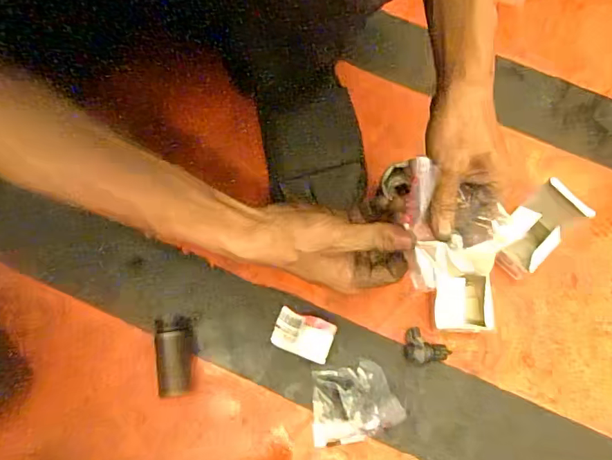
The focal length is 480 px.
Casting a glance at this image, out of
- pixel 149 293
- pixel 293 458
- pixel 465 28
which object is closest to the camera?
pixel 465 28

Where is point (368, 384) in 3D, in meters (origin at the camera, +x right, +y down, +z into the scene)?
(0.064, 0.157, 0.484)

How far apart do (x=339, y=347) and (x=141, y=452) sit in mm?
222

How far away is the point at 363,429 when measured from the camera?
0.469 metres

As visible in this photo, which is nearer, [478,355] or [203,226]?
[203,226]

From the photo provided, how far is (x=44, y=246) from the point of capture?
0.515 m

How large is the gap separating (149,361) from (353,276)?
0.836 ft

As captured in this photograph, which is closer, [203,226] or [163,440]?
[203,226]

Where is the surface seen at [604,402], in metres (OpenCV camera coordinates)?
(0.309, 0.178, 0.480)

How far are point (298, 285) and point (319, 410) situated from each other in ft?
0.434

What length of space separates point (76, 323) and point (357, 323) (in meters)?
0.302

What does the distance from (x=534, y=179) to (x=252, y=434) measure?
427 millimetres

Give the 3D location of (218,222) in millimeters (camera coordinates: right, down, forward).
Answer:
(-68, -6, 376)

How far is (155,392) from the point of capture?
49.6 centimetres

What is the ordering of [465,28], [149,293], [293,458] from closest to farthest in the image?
[465,28], [293,458], [149,293]

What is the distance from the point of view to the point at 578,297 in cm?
51.7

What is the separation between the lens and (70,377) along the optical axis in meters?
0.500

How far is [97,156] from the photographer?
17.67 inches

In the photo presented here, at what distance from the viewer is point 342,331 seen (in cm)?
51.3

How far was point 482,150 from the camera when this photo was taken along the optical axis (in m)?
0.351

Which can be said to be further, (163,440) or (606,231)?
(606,231)

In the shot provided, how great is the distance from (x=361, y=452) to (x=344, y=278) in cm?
20.6

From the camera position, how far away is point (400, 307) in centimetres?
51.3
